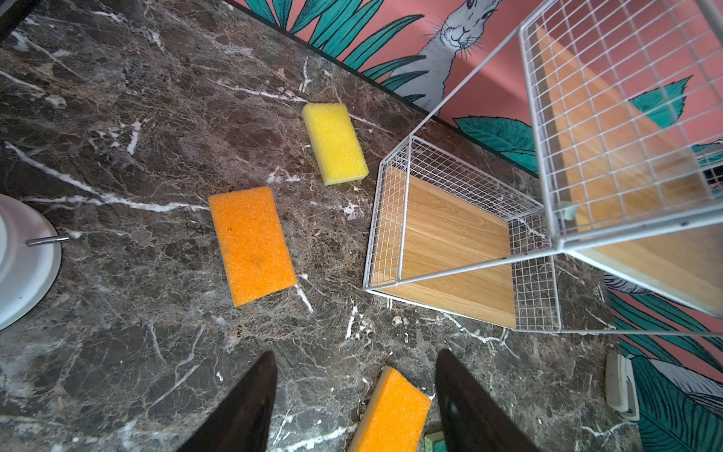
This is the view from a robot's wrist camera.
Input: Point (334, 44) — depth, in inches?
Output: 17.9
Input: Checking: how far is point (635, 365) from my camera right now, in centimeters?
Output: 60.9
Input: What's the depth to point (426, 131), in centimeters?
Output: 50.2
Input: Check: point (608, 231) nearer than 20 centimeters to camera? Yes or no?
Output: Yes
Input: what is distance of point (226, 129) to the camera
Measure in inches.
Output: 13.0
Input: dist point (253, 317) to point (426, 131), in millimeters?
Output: 428
